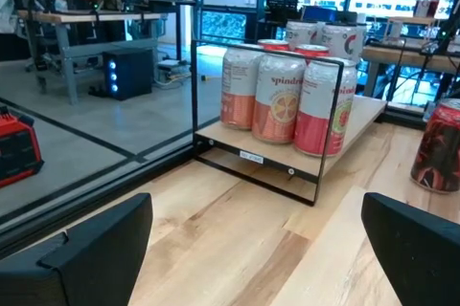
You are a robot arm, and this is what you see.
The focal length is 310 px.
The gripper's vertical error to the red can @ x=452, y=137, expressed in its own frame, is 6 centimeters down.
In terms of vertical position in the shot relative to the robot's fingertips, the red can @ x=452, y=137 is further up.
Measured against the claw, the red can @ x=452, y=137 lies right.
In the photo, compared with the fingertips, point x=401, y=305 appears lower.
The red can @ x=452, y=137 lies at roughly 39 centimeters from the camera.
